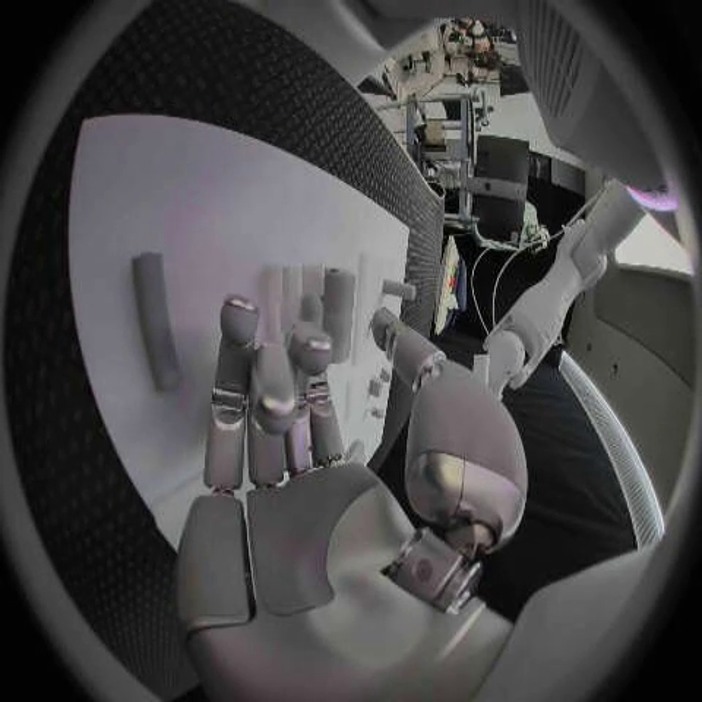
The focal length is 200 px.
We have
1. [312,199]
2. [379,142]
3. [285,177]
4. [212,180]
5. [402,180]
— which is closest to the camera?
[212,180]

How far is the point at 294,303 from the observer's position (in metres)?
0.146

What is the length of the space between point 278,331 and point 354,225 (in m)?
0.118

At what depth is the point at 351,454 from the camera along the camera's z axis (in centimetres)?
28.6

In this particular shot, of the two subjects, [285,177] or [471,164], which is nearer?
[285,177]

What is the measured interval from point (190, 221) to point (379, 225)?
8.20 inches

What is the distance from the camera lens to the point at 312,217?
14.1cm

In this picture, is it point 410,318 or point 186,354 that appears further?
point 410,318

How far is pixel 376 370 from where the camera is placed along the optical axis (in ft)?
0.997

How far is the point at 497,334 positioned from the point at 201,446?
478mm

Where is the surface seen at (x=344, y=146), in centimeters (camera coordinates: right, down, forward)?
(-0.1, -15.6, 15.0)

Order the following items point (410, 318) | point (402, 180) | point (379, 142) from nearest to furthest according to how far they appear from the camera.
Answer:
point (379, 142), point (402, 180), point (410, 318)

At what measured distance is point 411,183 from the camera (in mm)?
297

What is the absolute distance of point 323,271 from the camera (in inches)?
5.85

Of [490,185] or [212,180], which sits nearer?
[212,180]

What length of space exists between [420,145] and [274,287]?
4.321ft

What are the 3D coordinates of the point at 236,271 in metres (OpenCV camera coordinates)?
(-0.066, -0.038, 0.104)

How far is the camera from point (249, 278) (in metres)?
0.112

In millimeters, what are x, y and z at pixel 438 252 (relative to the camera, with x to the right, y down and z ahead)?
(296, -250, 556)

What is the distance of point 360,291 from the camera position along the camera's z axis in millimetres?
215

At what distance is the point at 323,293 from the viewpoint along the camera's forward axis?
148 mm

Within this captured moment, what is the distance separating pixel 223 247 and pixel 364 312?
0.167 meters

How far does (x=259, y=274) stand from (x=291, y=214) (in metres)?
0.043
